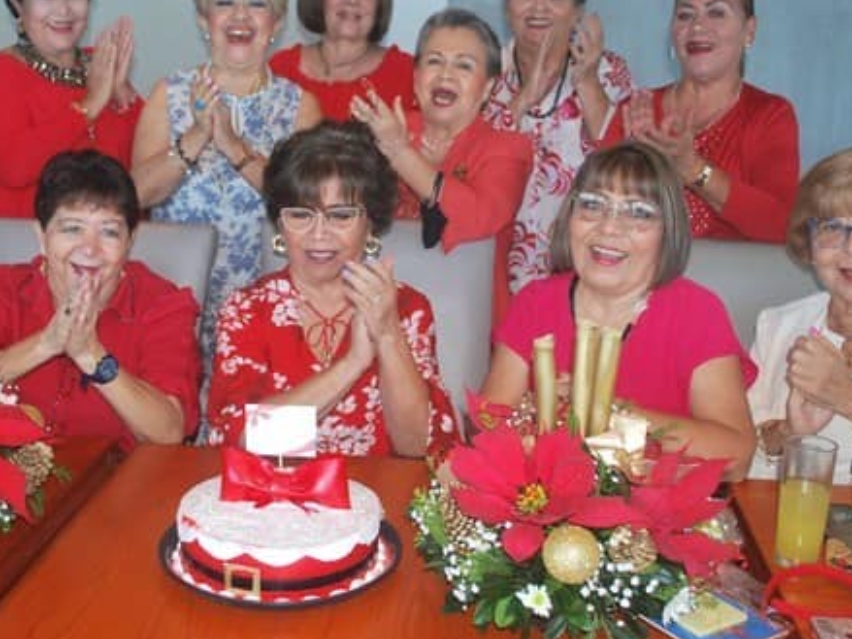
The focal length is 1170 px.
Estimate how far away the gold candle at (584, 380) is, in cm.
145.4
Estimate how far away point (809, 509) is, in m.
1.567
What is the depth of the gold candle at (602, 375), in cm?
145.5
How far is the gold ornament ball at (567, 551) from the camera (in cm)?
131.2
